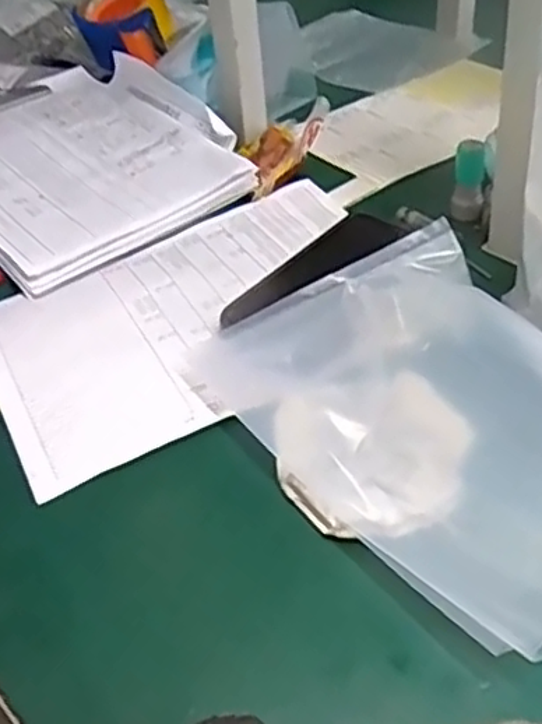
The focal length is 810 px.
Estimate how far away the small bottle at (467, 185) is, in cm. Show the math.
Edges: (473, 139), (465, 222)
True size ≈ 6.3 cm
Apparent size = √((473 - 465)² + (222 - 139)²) = 83 px
Depth = focal length · true size / apparent size = 810 · 6.3 / 83 = 61.5 cm
